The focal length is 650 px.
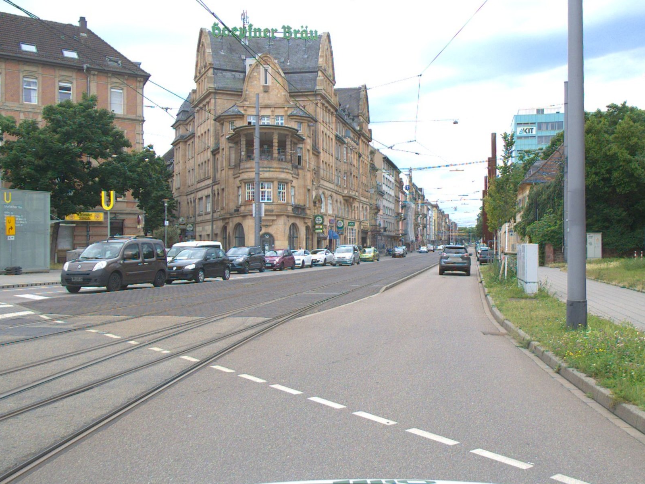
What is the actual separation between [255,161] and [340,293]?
42.8 meters

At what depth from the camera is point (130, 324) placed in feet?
41.9

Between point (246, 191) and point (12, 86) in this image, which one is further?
point (246, 191)

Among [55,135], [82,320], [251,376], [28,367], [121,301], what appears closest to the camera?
[251,376]

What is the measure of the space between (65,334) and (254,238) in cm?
5086

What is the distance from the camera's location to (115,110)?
56371mm

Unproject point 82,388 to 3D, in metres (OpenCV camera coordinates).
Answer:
(-2.53, 1.47, 6.99)

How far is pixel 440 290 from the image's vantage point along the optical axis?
23.5 meters

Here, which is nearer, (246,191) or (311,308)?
(311,308)

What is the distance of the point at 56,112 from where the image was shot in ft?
147

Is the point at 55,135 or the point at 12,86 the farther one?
the point at 12,86

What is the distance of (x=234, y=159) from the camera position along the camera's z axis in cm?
6802

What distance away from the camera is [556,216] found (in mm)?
50054

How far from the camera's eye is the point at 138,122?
57086mm

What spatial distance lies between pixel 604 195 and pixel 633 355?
4256cm

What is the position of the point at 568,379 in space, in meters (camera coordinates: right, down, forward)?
(2.90, 1.55, 7.56)

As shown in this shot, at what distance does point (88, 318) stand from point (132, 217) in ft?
145

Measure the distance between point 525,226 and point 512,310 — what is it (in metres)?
42.3

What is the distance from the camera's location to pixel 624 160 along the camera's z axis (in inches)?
1739

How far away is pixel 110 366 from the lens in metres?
8.38

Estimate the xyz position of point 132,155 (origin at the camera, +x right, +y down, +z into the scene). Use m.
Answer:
(-14.13, -6.10, 48.92)

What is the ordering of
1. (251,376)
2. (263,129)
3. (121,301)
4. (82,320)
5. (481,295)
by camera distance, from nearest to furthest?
1. (251,376)
2. (82,320)
3. (121,301)
4. (481,295)
5. (263,129)

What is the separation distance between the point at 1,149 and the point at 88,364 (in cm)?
4926
